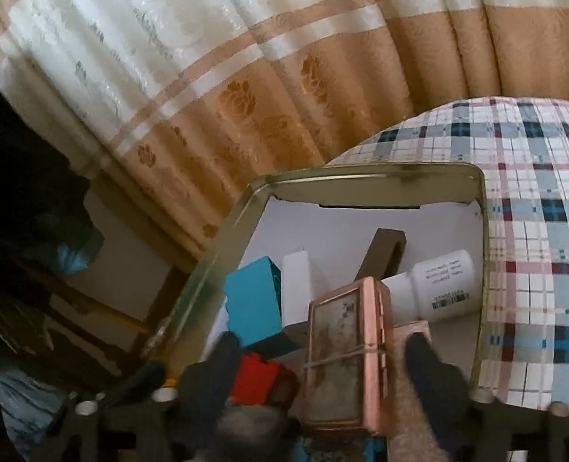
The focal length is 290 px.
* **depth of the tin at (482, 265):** 11.9 cm
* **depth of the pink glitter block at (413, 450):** 8.1 cm
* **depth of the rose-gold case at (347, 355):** 11.3 cm
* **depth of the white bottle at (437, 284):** 13.3 cm
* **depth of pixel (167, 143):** 73.8 cm
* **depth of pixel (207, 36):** 43.8 cm
